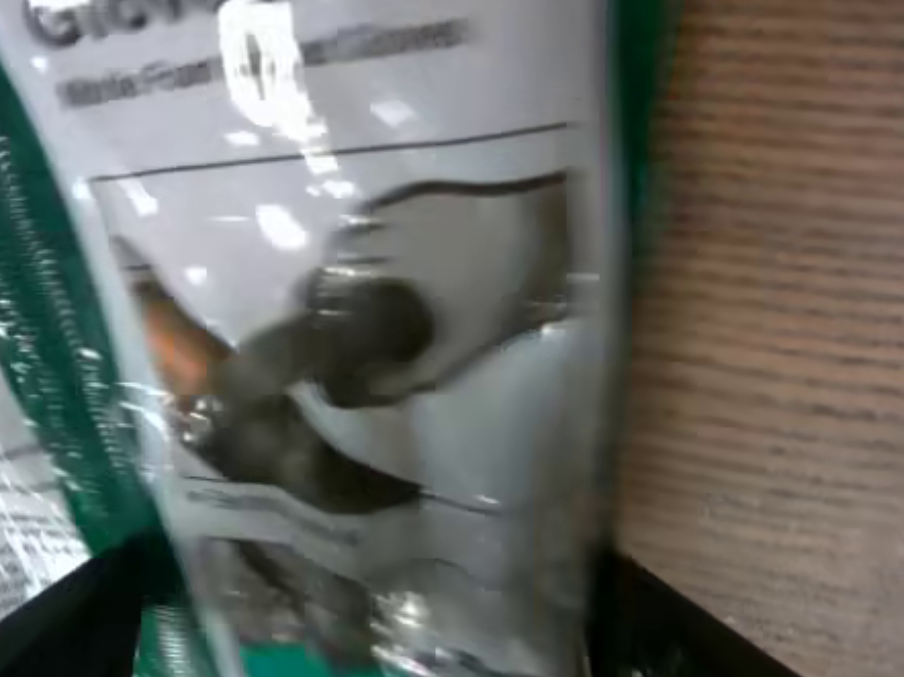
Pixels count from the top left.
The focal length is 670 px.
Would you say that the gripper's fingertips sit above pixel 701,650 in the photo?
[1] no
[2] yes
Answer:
[2] yes
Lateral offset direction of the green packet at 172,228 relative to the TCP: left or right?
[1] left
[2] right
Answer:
[1] left
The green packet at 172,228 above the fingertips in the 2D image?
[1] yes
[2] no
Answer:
[1] yes
